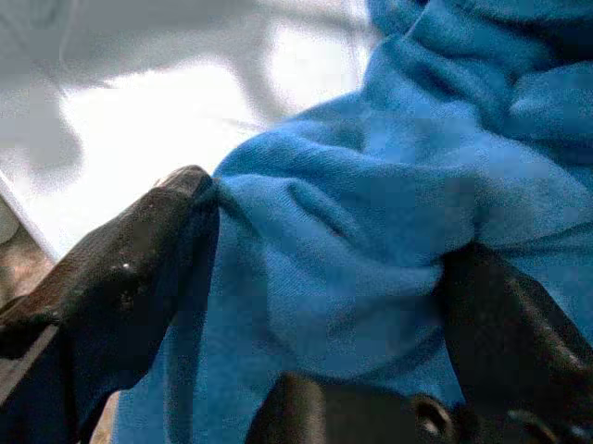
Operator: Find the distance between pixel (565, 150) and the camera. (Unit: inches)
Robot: The depth is 3.7 in.
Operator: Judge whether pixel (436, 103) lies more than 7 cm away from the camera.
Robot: yes
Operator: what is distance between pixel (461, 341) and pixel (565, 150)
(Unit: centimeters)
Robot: That's roughly 5.6 cm.
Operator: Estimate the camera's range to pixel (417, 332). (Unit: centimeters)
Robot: 9.2 cm.
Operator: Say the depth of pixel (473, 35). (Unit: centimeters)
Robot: That's 9.6 cm.
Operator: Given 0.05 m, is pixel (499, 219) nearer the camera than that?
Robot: no
